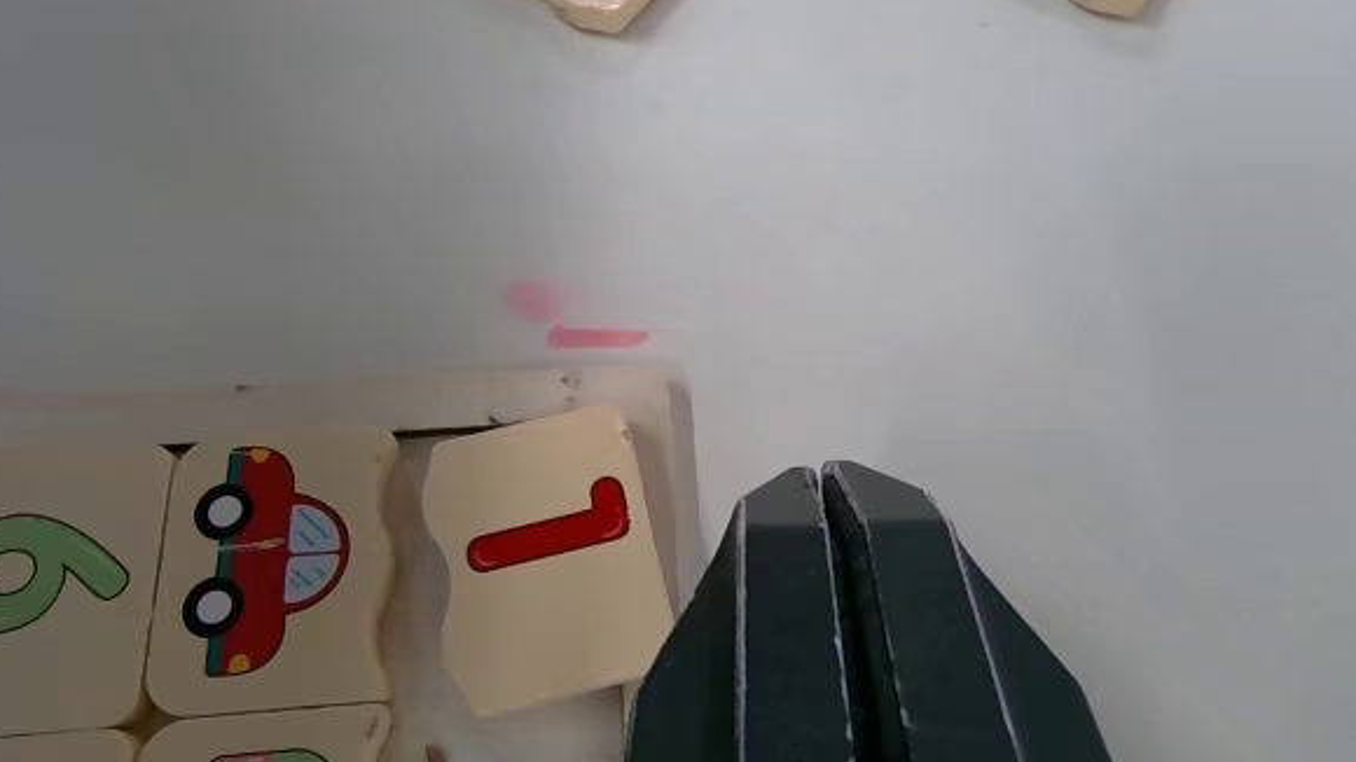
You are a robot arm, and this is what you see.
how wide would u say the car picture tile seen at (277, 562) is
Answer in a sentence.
I'd say 1.1in.
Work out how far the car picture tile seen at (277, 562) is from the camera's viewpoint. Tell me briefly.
Maybe 4.5in.
